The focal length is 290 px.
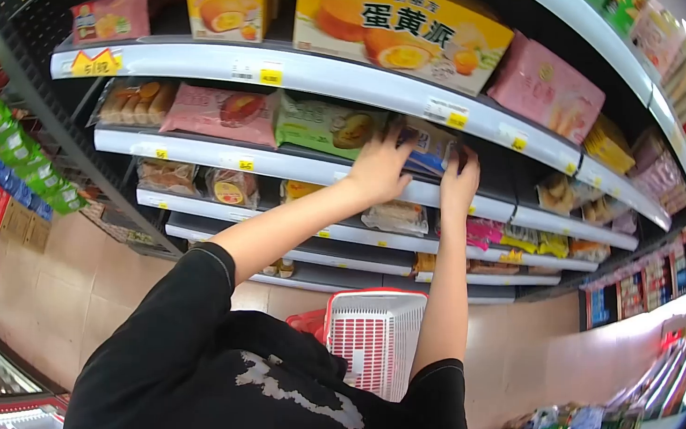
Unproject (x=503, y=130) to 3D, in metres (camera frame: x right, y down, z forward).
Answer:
(0.224, -0.109, 0.337)

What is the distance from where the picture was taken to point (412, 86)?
307 millimetres

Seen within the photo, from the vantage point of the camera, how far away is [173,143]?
0.424m

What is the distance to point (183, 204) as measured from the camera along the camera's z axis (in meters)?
0.649

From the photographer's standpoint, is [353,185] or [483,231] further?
[483,231]

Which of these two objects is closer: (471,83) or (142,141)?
(471,83)

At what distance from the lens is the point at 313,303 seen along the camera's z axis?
4.533 feet

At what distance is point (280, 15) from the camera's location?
30.1 centimetres

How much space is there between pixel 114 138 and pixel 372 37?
48.3cm

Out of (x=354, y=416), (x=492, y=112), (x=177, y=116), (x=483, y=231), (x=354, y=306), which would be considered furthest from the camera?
(x=354, y=306)

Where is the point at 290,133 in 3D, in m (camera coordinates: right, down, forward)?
(-0.082, -0.127, 0.438)

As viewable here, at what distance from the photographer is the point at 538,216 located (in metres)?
0.541

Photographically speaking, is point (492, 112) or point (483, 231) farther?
point (483, 231)

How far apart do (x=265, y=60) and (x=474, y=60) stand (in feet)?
0.782

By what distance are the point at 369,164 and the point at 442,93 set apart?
0.446 ft

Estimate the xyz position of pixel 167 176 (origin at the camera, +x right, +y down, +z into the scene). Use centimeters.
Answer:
(-42.0, -8.9, 59.7)

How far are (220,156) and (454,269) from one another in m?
0.412

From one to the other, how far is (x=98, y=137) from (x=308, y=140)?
418 mm

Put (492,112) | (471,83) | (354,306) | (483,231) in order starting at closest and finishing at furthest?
(471,83) < (492,112) < (483,231) < (354,306)

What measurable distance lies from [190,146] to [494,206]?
23.30 inches

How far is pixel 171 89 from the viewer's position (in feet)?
1.311

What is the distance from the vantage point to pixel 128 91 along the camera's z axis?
0.392 meters

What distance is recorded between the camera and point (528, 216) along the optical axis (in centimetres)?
54.4
